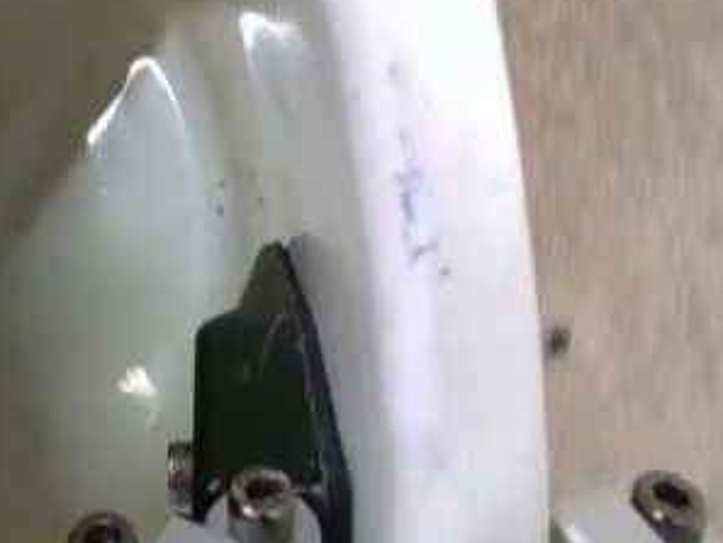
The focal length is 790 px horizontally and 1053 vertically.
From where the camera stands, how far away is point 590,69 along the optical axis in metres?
0.39

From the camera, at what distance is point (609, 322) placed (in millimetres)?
391

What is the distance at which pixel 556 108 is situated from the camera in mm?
387

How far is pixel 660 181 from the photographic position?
39.8 cm

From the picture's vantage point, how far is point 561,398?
1.255ft

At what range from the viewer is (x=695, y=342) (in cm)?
40.1

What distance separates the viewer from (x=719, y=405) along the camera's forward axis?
40.3 centimetres

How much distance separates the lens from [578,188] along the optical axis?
1.275ft

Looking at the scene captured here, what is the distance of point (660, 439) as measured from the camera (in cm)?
39.5
